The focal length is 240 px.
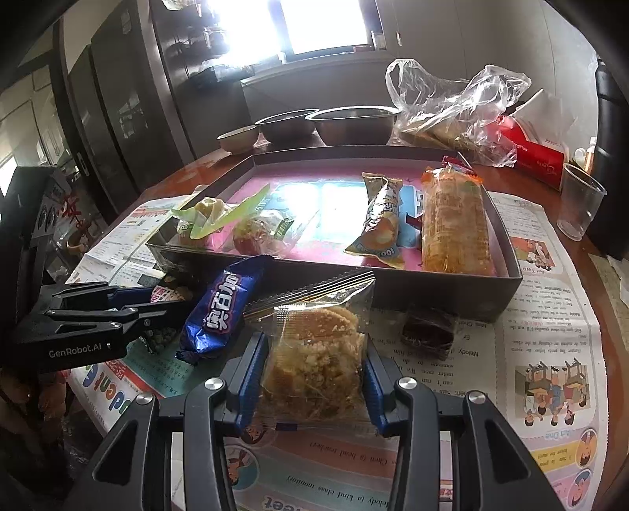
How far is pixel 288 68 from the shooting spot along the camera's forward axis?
966 millimetres

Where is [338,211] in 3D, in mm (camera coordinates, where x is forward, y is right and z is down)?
(222, 25, -60)

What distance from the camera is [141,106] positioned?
65.7cm

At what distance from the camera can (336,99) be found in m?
1.059

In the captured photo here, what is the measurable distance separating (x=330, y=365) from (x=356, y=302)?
0.095ft

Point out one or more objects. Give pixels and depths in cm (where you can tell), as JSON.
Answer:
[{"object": "small dark sweet", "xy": [428, 334], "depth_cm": 10.7}, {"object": "blue cookie packet", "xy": [221, 310], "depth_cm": 11.4}, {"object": "long orange packet", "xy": [456, 224], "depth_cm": 12.6}, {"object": "plastic bag", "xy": [451, 110], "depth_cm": 22.6}, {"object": "red box", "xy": [539, 157]}, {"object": "clear cup", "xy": [580, 200]}]

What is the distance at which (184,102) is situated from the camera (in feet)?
2.421

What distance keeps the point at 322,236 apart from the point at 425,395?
0.152 meters

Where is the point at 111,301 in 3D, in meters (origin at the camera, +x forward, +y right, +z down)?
(0.146, -0.164, 0.022)

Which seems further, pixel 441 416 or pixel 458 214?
pixel 458 214

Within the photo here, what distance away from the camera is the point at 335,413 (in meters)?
0.088

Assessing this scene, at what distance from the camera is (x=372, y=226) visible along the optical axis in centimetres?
15.5

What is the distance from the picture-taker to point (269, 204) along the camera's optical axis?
0.257 meters

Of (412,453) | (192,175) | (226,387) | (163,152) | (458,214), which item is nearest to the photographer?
(412,453)

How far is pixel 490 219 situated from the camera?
0.148 metres

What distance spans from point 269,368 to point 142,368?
0.128 m

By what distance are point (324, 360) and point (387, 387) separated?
0.091 ft

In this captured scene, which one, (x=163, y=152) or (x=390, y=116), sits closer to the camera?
(x=390, y=116)
